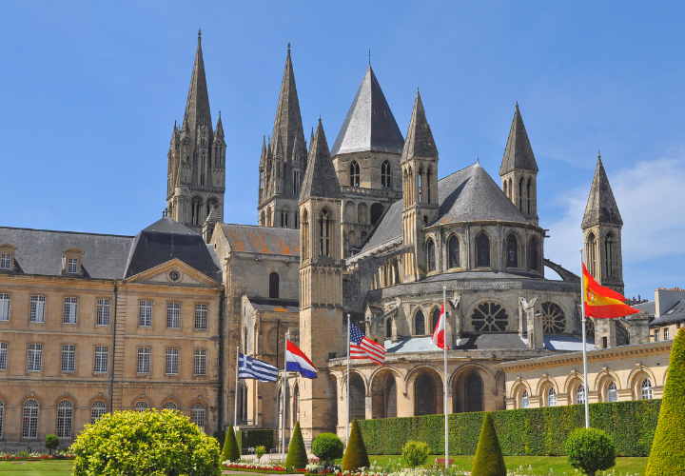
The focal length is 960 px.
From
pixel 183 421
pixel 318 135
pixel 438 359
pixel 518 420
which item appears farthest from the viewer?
pixel 318 135

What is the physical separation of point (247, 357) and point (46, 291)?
20.8m

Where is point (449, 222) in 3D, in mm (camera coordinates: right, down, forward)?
(7632, -1119, 68188)

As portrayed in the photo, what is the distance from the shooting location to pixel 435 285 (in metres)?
63.7

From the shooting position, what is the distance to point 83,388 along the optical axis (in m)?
68.2

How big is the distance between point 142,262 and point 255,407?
1417cm

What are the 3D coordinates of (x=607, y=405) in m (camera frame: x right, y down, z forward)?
(10.68, 6.73, 38.53)

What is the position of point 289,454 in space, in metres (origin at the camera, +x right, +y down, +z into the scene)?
(-2.29, 9.40, 41.53)

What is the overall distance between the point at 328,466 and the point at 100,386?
32945mm

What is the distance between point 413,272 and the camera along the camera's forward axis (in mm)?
69500

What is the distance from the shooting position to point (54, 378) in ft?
222

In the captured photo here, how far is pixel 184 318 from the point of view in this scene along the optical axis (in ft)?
235

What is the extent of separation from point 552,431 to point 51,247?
140 feet

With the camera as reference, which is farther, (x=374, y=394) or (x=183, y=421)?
(x=374, y=394)

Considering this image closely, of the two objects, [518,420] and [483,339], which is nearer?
[518,420]

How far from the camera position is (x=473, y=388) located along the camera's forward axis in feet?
190

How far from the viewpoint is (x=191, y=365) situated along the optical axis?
233 feet

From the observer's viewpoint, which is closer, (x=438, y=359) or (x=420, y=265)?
(x=438, y=359)

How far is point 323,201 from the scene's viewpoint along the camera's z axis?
67.8m

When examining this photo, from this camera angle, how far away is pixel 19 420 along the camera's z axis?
66.0m

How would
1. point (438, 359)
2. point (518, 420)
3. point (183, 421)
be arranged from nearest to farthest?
point (183, 421) → point (518, 420) → point (438, 359)

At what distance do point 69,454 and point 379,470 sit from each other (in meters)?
22.7

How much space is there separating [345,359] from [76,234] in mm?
24305
